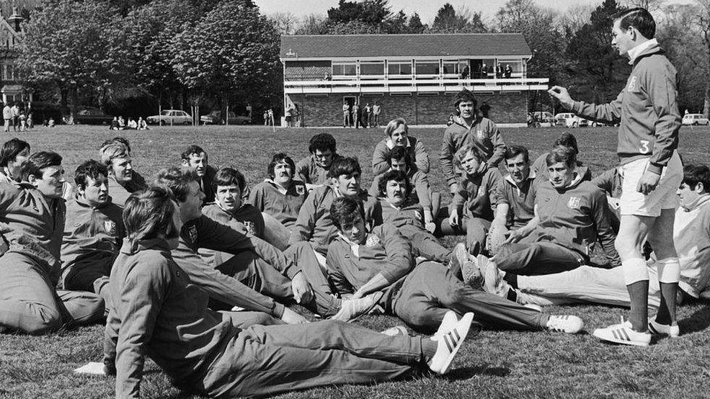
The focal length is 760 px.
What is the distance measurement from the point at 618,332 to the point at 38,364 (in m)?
4.42

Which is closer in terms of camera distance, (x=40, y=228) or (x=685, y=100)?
(x=40, y=228)

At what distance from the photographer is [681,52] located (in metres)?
71.6

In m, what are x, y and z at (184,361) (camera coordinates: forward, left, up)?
(4.66, 1.05, -1.00)

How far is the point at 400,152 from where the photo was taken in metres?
10.6

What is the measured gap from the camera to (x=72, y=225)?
7.77 m

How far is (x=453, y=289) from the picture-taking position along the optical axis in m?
6.27

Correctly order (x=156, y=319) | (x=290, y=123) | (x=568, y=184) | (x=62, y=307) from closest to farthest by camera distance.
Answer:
(x=156, y=319) < (x=62, y=307) < (x=568, y=184) < (x=290, y=123)

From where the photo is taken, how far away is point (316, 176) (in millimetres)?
11474

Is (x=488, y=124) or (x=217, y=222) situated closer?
(x=217, y=222)

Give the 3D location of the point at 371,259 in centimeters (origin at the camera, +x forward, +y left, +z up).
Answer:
(711, -16, -56)

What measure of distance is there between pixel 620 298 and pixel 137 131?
30576mm

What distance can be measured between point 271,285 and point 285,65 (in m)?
59.6

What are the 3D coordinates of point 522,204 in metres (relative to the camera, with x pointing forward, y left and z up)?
(9.56, -2.11, -0.06)

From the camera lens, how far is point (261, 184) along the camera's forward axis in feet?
32.6

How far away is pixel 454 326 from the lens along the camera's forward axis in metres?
5.07

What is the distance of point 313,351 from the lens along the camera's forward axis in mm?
4806

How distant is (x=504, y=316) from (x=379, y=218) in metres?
2.55

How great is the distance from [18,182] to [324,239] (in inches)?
127

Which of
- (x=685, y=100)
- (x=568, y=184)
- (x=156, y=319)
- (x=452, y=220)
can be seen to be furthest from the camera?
(x=685, y=100)

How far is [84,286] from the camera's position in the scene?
752cm

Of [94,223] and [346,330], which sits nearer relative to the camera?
[346,330]

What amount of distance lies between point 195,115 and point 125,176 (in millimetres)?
53295
